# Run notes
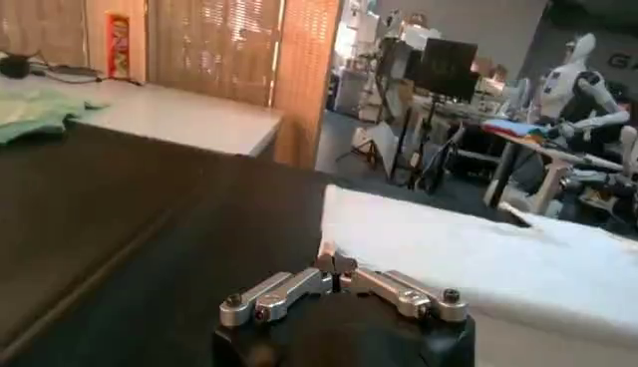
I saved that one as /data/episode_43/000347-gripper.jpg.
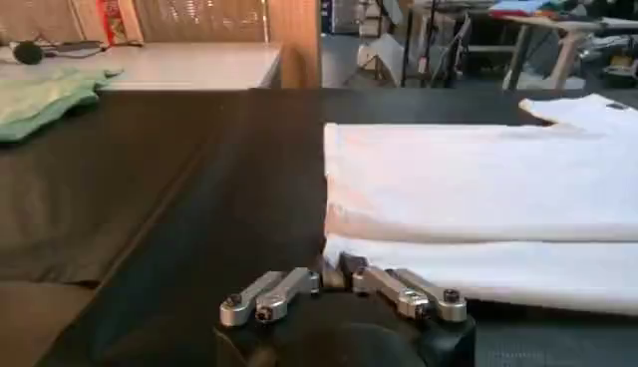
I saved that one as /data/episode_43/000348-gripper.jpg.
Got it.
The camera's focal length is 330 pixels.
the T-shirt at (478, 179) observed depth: 382 millimetres
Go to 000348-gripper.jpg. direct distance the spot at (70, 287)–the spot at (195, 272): 108 millimetres
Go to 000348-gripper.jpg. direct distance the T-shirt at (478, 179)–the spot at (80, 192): 478 millimetres
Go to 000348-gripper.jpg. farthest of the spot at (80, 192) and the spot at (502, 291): the spot at (80, 192)
